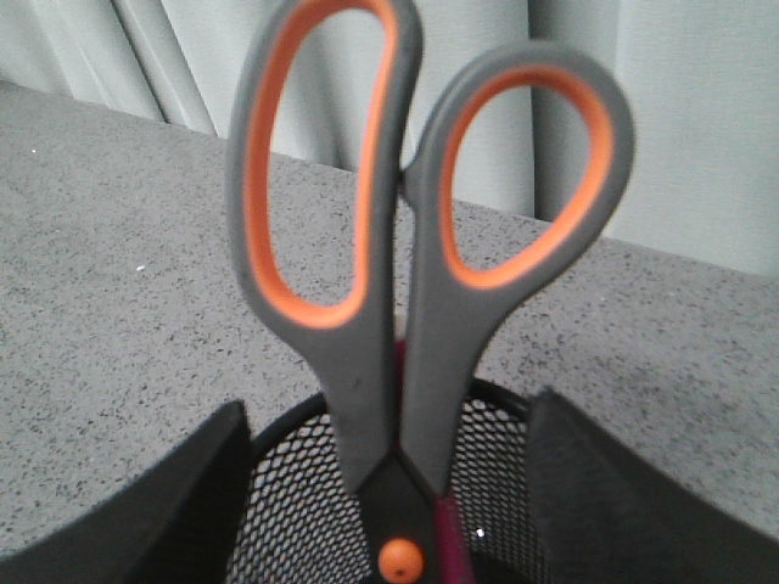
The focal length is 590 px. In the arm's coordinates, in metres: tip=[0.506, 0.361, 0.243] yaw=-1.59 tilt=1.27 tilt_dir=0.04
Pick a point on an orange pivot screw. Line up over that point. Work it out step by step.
Orange pivot screw: pixel (402, 560)
Spot straight below the gripper: (401, 454)
Offset right in the picture ≈ -0.005 m
Offset up in the picture ≈ -0.010 m
Picture right, in the arm's axes = (cos(yaw), sin(yaw)) = (cos(-1.59), sin(-1.59)) = (-0.019, -1.000)
Picture up, in the arm's axes = (-sin(yaw), cos(yaw)) = (1.000, -0.019)
Move = offset right × picture right + offset up × picture up = -0.005 × (-0.019, -1.000) + (-0.010) × (1.000, -0.019) = (-0.010, 0.005) m
New position = tip + move = (0.506, 0.361) + (-0.010, 0.005) = (0.496, 0.366) m
Distance to move = √((-0.010)² + 0.005²) = 0.011 m
Lined up already (within 0.02 m)? 0.011 < 0.02, so yes
